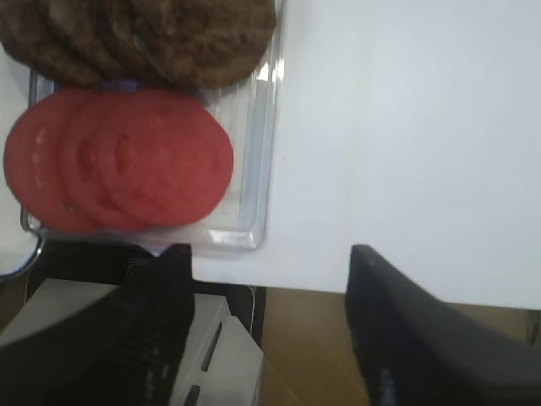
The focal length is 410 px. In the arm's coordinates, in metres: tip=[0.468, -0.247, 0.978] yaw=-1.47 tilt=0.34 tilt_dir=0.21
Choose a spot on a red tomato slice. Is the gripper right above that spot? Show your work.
Red tomato slice: at (166, 154)
Where the gripper would land: (278, 217)
Error right in the image ≈ -0.066 m
Error up in the image ≈ 0.041 m
Image right, in the arm's axes = (cos(yaw), sin(yaw)) = (cos(-1.47), sin(-1.47)) = (0.101, -0.995)
Image up, in the arm's axes = (-sin(yaw), cos(yaw)) = (0.995, 0.101)
Move = error right × image right + error up × image up = -0.066 × (0.101, -0.995) + 0.041 × (0.995, 0.101) = (0.034, 0.070) m
Goal = tip + move = (0.468, -0.247) + (0.034, 0.070) = (0.502, -0.177) m
Length of the move = √(0.034² + 0.070²) = 0.078 m
Lined up (within 0.02 m)? 0.078 ≥ 0.02, so no
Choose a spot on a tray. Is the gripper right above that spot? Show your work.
Tray: at (243, 107)
Where the gripper would land: (278, 217)
Error right in the image ≈ -0.025 m
Error up in the image ≈ 0.073 m
Image right, in the arm's axes = (cos(yaw), sin(yaw)) = (cos(-1.47), sin(-1.47)) = (0.101, -0.995)
Image up, in the arm's axes = (-sin(yaw), cos(yaw)) = (0.995, 0.101)
Move = error right × image right + error up × image up = -0.025 × (0.101, -0.995) + 0.073 × (0.995, 0.101) = (0.070, 0.032) m
Goal = tip + move = (0.468, -0.247) + (0.070, 0.032) = (0.538, -0.215) m
Length of the move = √(0.070² + 0.032²) = 0.077 m
Lined up (within 0.02 m)? 0.077 ≥ 0.02, so no
